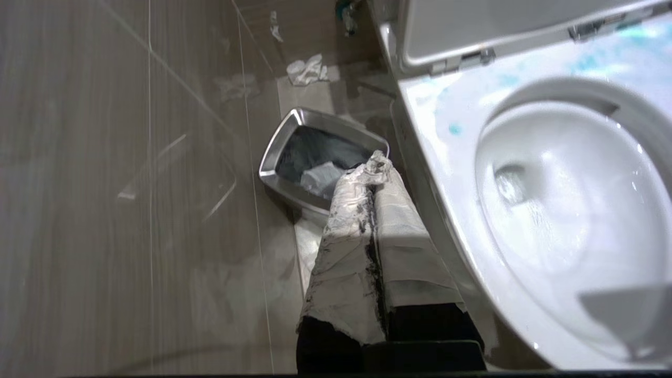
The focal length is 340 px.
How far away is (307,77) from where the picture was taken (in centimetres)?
104.4

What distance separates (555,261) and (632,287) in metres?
0.075

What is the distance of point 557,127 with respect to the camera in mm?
425

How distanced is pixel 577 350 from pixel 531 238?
148 millimetres

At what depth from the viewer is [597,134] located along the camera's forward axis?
1.357 ft

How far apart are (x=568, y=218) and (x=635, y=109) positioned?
0.140 meters

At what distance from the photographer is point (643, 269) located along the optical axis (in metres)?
0.367

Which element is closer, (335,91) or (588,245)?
(588,245)

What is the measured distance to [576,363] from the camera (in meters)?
0.277

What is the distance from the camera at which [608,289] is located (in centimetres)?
36.9

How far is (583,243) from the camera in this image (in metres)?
0.398

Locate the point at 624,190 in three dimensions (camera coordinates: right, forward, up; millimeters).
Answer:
(336, 397, 3)

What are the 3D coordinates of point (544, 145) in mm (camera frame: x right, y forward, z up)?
(257, 423, 60)

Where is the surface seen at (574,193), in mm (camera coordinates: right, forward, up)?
(289, 414, 0)

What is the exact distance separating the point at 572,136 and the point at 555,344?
10.83 inches

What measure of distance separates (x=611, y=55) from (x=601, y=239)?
20.5 centimetres

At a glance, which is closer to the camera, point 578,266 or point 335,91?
point 578,266

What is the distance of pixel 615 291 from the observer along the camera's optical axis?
36.6 centimetres

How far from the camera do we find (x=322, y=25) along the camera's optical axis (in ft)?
2.970

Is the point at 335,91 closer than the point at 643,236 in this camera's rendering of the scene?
No

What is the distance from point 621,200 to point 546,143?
105 mm
